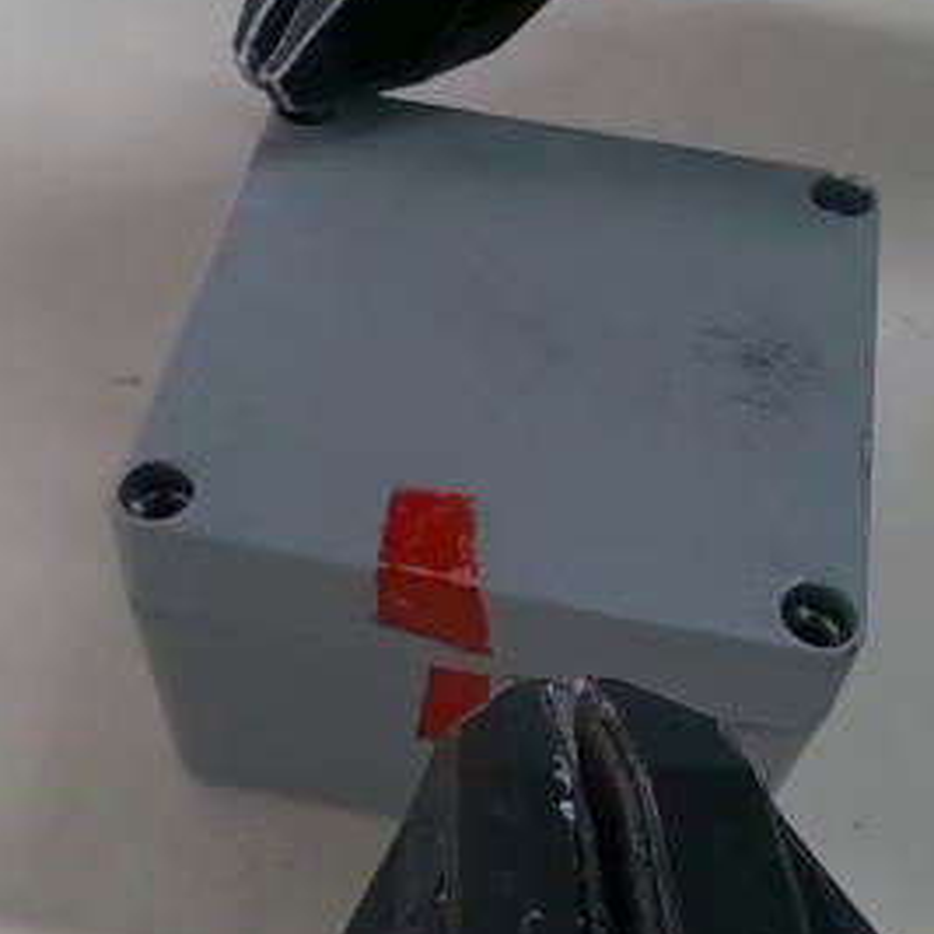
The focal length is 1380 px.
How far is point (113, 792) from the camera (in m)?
0.174
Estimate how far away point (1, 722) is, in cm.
17.9
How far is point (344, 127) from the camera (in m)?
0.163
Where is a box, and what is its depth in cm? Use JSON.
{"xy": [508, 411], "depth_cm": 13.9}
